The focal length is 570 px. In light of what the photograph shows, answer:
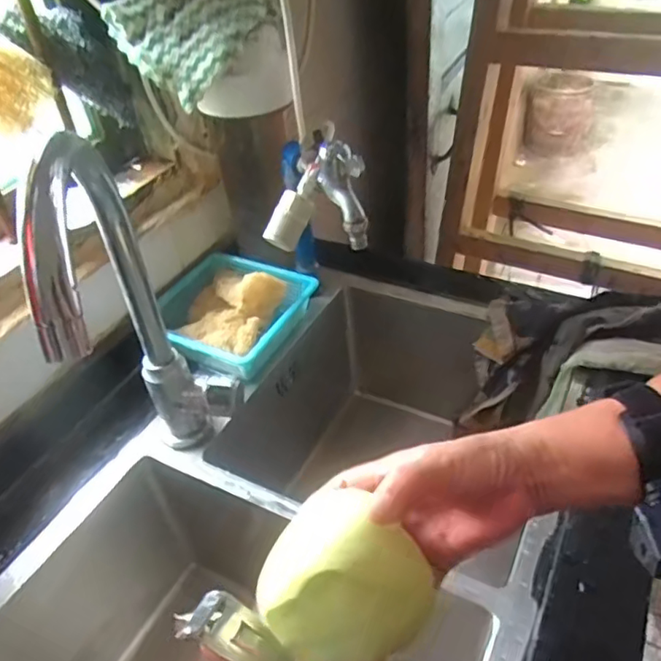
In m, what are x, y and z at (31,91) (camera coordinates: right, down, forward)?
(-0.276, -0.221, 0.528)

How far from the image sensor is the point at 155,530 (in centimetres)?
65.9

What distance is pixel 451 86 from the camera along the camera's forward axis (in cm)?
100.8

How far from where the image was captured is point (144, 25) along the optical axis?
22.05 inches

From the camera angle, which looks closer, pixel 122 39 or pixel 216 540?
pixel 122 39

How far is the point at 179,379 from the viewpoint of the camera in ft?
1.744

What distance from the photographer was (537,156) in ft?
7.894

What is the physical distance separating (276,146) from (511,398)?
0.394m

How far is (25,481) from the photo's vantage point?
0.540 metres

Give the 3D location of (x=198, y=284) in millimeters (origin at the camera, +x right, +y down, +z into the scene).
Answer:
(-163, -57, 707)

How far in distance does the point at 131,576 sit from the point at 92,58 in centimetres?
55.1

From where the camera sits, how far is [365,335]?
81.4cm

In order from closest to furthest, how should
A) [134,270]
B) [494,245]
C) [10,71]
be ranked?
[134,270] < [10,71] < [494,245]

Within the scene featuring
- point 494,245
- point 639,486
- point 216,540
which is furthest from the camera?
point 494,245

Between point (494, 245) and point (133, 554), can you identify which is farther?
point (494, 245)

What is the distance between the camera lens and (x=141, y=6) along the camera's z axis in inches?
22.16

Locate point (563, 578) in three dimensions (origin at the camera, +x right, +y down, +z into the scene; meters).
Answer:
(0.181, 0.192, 0.443)

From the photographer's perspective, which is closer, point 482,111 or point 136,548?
point 136,548

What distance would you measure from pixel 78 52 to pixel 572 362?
0.590 m

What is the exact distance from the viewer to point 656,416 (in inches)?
12.55

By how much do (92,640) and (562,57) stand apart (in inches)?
35.22

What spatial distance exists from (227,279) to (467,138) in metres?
0.453

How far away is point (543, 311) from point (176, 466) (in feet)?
1.404
